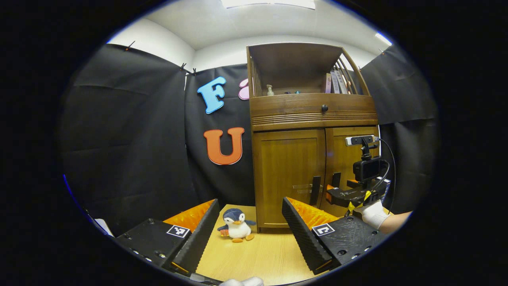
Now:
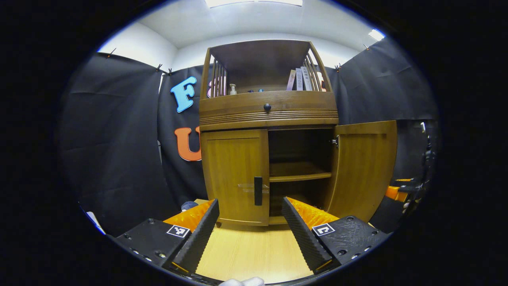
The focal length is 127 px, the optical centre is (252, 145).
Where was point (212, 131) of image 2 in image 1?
[268, 131]
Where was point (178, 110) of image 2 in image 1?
[207, 111]
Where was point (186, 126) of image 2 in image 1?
[217, 129]
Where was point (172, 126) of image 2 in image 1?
[200, 128]
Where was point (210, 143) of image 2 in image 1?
[265, 144]
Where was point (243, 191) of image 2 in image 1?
[297, 192]
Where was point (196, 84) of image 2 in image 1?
[226, 84]
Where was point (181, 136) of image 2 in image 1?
[211, 138]
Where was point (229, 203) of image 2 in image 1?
[279, 207]
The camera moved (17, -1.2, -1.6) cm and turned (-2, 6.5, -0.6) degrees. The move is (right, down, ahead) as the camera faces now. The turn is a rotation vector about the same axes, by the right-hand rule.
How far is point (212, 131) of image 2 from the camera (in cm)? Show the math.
In image 1: (268, 131)
Lens distortion: small
Without the rotation = (268, 131) rotated by (2, -6.5, 0.6) degrees = (254, 127)
Disparity in x = 254 - 212 = 42 px
Pixels from centre = 254 - 252 = 2 px
Depth = (focal length × move right - pixels from centre × move ahead) / disparity = (127 × 17 - 2 × (-1.6)) / 42 = (2159 - (-3.2)) / 42 = 2162.2 / 42 = 51.5 cm
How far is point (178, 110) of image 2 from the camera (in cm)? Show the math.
In image 1: (207, 111)
Lens distortion: too large to triangulate
Depth ≈ 95.2 cm
